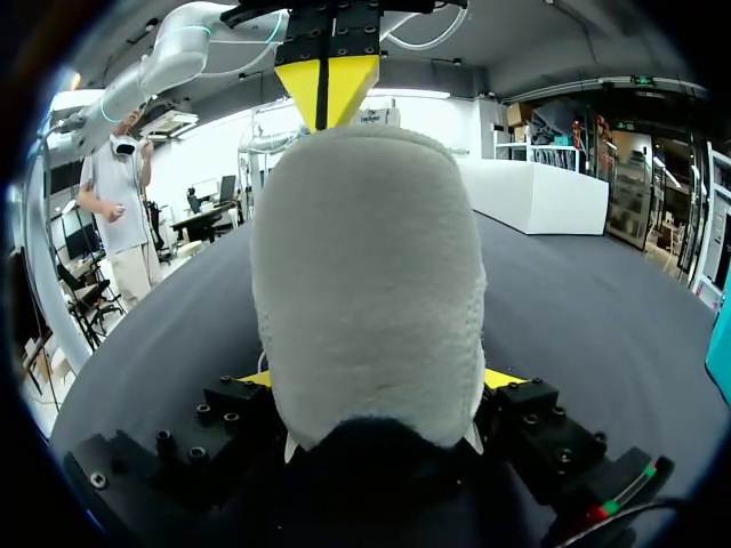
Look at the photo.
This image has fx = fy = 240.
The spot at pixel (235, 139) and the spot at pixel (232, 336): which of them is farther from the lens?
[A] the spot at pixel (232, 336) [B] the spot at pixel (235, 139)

[B] the spot at pixel (235, 139)

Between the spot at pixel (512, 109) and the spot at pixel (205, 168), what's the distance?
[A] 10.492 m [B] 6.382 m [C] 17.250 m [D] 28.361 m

[B] 6.382 m

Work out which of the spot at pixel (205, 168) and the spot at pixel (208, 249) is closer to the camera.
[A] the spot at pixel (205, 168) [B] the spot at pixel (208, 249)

[B] the spot at pixel (208, 249)

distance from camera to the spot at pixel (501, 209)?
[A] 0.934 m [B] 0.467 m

[B] 0.467 m

